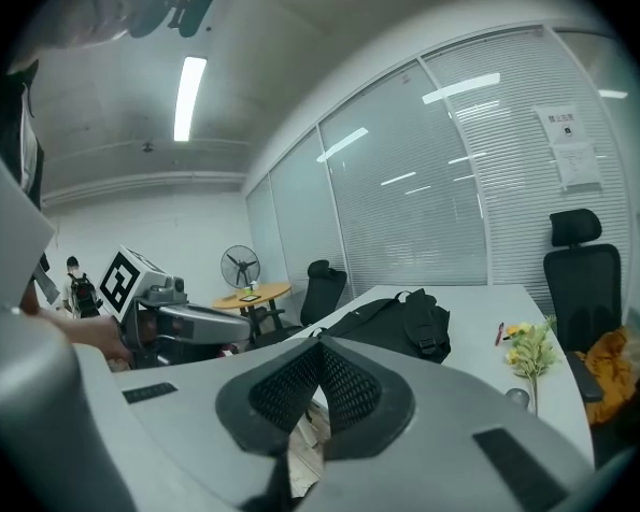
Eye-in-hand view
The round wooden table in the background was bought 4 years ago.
1. I want to know how far the point at (213, 227) is from the camera. (in millimetres) No need to be exact.
2730 mm
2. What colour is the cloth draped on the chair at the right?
Orange-yellow
3. Compared with the point at (434, 142), is the point at (358, 228) farther from the camera? Return a boolean.
true
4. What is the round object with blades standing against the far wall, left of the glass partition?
It is an electric fan.
5. In this image, is the point at (409, 222) over 1400 mm away from the camera? Return a boolean.
false
6. Is it the case that the point at (240, 238) is closer to the camera than the backpack seen at (394, 321)? Return a boolean.
false
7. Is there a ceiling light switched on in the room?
Yes, a ceiling light is on.
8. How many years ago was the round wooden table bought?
4 years ago
